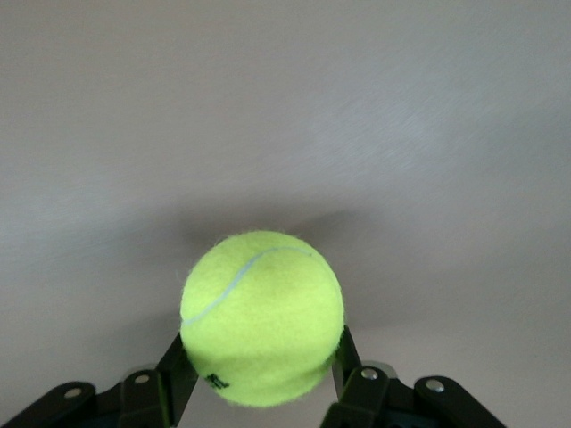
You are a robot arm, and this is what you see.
Kindly provide the distance between pixel 327,46 and the ball seen at 262,316.
[a] 6.5 cm
[b] 29.8 cm
[c] 14.0 cm
[c]
Has the ball seen at 262,316 got more than 6 cm of space between it and the camera?
[a] Yes
[b] No
[a]
Give the depth of pixel 291,141 relative to the camera.
[a] 9.0 cm
[b] 18.4 cm
[b]
I want to know how far pixel 422,385 is from the camera.
[a] 4.9 cm
[b] 10.5 cm
[b]
